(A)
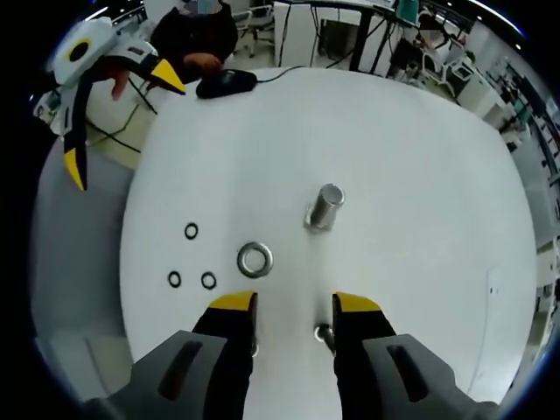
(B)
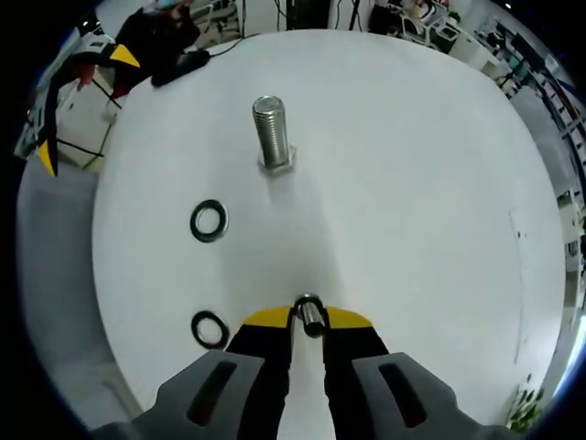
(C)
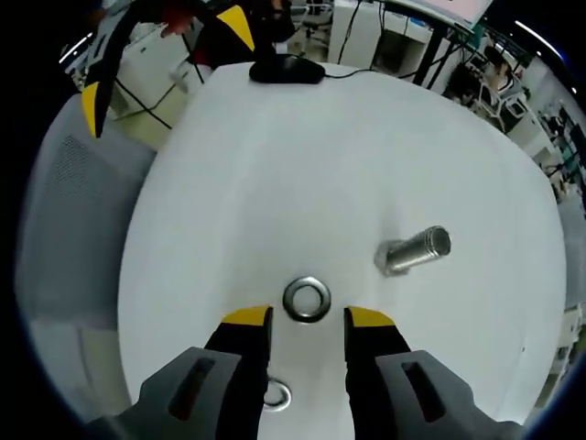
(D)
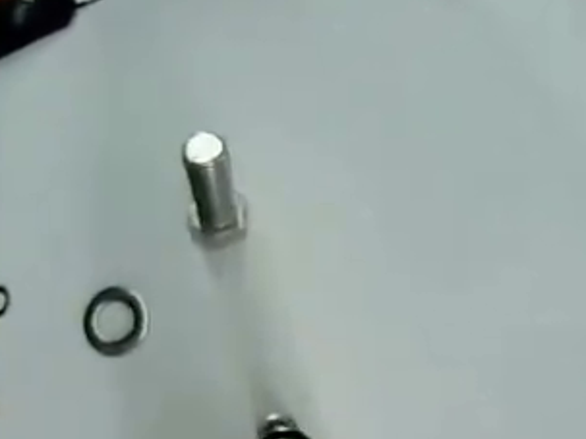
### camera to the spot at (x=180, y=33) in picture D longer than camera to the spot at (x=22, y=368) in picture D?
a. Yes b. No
a. Yes

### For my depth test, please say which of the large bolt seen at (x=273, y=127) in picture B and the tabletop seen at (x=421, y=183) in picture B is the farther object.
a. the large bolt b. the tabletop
b. the tabletop

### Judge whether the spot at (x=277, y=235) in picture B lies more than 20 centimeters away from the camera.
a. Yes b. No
b. No

